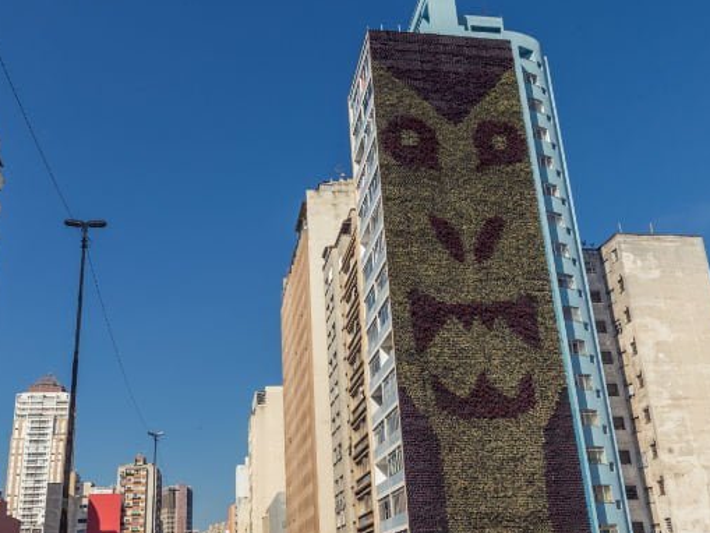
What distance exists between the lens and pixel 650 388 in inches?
2845

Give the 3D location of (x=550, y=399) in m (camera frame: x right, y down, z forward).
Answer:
(13.52, 9.25, 54.03)

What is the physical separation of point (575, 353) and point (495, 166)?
51.2ft

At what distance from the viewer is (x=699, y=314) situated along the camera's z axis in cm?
7672

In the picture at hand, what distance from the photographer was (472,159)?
61.2 meters

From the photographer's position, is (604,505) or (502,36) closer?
(604,505)

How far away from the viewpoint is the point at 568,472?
52022 millimetres

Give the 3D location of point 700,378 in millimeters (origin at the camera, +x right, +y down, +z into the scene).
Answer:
(32409, 10566, 73739)

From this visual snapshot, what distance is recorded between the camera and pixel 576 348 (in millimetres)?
58225

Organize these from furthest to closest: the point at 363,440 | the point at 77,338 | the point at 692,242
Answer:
1. the point at 692,242
2. the point at 363,440
3. the point at 77,338

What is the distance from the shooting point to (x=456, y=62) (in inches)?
2537

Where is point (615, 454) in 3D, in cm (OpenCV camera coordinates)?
(1864, 1343, 5577)

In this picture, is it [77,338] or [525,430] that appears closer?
[77,338]

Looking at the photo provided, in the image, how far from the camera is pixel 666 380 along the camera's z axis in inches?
2868

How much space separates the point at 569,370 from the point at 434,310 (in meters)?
10.5

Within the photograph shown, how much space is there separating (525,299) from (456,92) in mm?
17952

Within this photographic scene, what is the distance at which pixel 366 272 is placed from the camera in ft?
212

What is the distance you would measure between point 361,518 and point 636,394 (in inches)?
1123

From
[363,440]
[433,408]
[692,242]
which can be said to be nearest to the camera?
[433,408]

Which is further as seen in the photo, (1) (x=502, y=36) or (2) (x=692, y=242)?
(2) (x=692, y=242)

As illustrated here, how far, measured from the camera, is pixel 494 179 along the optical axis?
6093cm

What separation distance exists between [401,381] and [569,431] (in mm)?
12081

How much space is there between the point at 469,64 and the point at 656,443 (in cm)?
3738
